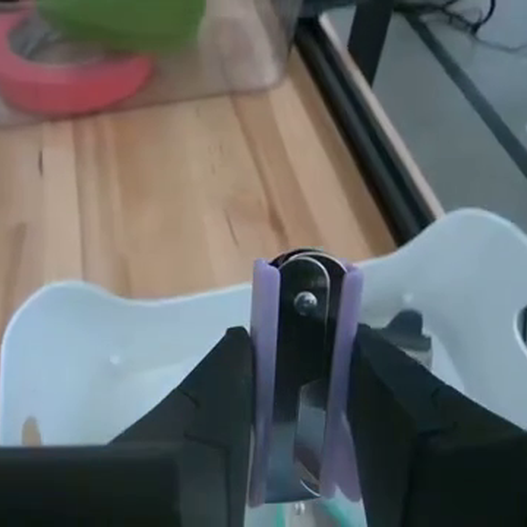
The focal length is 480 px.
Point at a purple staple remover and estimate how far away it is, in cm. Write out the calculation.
Location: (306, 284)
Edges: (302, 499), (307, 249)
Size in pixels = sqrt((307 - 302)^2 + (499 - 249)^2) = 250 px
True size ≈ 5.4 cm
Distance from the camera = focal length * true size / size in pixels = 480 * 5.4 / 250 = 10.4 cm
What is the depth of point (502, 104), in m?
1.707
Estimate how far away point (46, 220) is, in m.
0.284
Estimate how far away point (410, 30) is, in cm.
196.1
